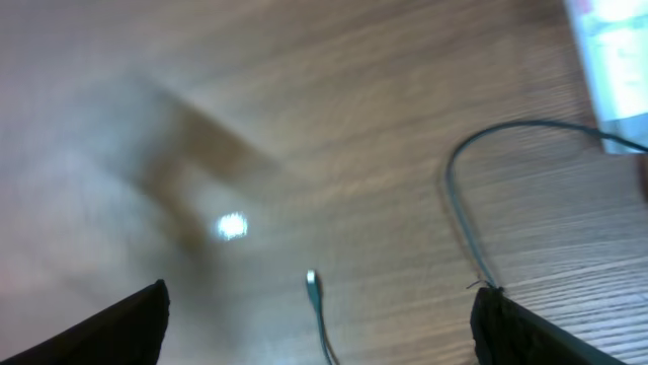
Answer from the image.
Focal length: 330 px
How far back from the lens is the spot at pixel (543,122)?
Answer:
29.1 cm
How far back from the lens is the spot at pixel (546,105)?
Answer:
29.0 cm
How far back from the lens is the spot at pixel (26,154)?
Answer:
39.1 cm
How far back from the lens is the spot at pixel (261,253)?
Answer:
34.6 cm
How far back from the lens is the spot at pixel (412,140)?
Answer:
31.2 cm
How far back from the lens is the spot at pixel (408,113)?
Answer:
31.1 cm
